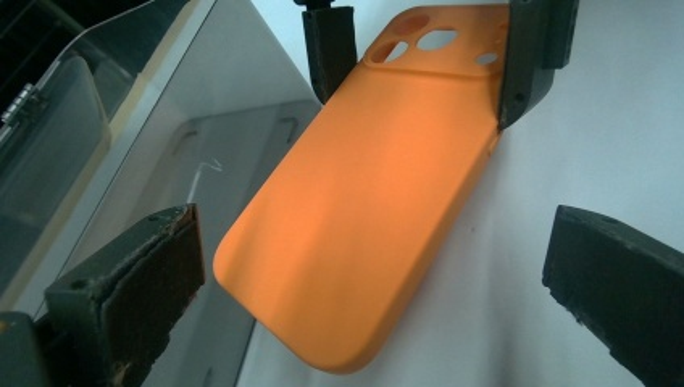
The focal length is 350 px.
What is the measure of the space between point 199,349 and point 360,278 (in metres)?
0.139

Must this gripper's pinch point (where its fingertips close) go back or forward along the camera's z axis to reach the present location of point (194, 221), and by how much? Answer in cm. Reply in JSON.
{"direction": "back", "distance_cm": 3.0}

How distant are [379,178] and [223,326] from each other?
0.445 feet

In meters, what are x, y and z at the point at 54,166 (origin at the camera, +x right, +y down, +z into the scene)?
(-0.224, -0.021, 0.270)

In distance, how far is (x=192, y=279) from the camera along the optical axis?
82 millimetres

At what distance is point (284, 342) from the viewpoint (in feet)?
0.344

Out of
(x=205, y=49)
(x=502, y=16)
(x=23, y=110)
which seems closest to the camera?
(x=502, y=16)

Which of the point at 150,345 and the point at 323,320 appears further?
the point at 323,320

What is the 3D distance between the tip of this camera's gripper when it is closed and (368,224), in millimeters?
3

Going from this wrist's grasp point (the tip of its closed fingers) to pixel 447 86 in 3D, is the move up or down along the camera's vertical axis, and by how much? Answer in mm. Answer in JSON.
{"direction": "up", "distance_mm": 47}

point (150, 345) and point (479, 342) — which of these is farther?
point (479, 342)

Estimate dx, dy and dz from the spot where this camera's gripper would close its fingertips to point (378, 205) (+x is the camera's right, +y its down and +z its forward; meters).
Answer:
(0.002, -0.004, 0.002)

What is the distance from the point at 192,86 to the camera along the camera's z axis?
15.7 centimetres

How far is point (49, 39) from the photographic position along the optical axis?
4.586ft

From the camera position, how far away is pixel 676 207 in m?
0.132

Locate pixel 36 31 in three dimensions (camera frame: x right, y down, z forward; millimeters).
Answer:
(-1195, -636, 1361)

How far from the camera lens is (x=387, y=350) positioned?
0.503ft

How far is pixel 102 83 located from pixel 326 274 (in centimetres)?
29.1

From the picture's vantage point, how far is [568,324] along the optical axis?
12.9 centimetres

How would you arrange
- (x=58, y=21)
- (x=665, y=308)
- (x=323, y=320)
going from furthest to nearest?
1. (x=58, y=21)
2. (x=323, y=320)
3. (x=665, y=308)

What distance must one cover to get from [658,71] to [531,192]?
80 millimetres

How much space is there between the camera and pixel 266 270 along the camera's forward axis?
120 mm

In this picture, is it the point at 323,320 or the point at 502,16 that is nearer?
the point at 323,320

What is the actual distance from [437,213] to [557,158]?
0.302 ft

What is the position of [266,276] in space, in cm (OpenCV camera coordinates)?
(-2.6, 2.8, 11.9)

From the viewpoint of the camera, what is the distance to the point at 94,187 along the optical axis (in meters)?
0.325

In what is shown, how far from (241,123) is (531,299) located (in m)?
0.162
